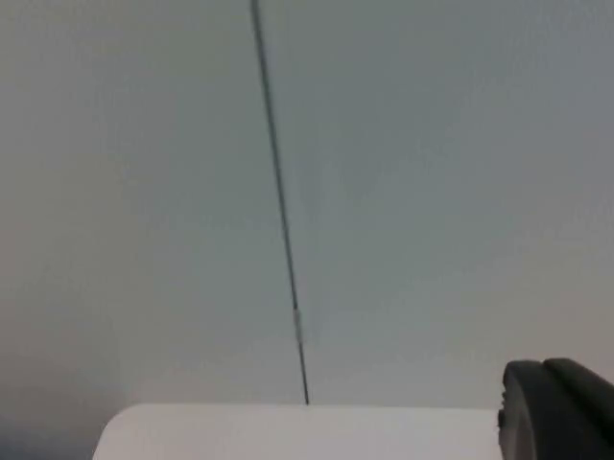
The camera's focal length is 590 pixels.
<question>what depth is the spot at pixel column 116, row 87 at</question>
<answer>Roughly 39.6 cm</answer>
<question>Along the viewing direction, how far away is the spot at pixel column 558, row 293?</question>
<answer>Roughly 50.6 cm</answer>
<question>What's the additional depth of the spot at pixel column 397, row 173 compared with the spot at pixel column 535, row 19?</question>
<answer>Roughly 7.6 cm</answer>
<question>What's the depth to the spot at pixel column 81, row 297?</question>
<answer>Roughly 53.2 cm</answer>
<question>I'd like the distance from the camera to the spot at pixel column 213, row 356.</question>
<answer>Roughly 58.2 cm</answer>
